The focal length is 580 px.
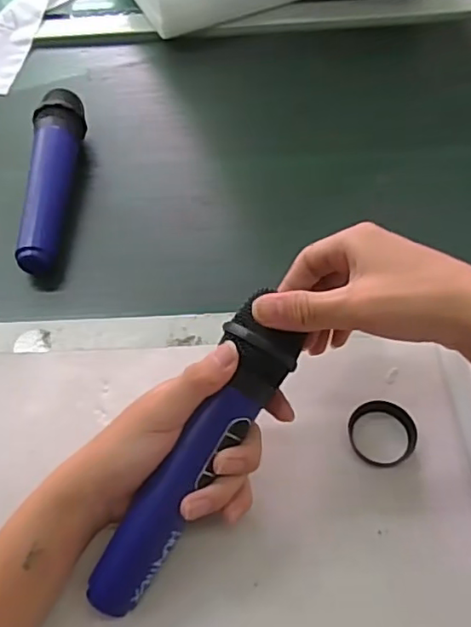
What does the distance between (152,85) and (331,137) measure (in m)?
0.208

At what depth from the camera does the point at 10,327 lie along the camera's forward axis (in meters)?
0.456

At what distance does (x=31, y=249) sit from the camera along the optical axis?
474 mm

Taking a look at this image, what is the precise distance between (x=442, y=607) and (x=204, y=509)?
150 millimetres

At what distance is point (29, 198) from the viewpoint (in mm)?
506

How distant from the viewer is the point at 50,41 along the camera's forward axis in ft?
2.299

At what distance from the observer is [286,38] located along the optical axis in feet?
2.269

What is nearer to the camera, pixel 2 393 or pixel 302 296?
pixel 302 296

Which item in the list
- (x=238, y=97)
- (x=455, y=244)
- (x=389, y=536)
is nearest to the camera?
(x=389, y=536)

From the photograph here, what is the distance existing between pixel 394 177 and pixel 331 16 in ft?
0.753

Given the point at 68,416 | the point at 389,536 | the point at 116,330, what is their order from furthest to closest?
the point at 116,330, the point at 68,416, the point at 389,536

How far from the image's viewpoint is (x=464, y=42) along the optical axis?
2.059 ft

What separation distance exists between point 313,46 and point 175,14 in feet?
0.528

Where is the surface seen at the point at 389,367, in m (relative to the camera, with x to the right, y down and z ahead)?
(0.111, 0.040, 0.415)

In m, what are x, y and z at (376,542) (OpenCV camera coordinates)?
(0.087, 0.141, 0.348)

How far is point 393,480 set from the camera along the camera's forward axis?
0.368m

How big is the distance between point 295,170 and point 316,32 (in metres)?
0.184

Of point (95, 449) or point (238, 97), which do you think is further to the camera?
point (238, 97)

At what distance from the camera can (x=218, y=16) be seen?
669mm

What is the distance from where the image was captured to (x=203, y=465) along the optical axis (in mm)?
321

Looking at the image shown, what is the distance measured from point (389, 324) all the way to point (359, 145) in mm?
384

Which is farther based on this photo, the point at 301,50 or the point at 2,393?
the point at 301,50

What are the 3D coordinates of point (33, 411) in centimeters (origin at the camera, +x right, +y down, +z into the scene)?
(-14.3, 7.0, 40.4)
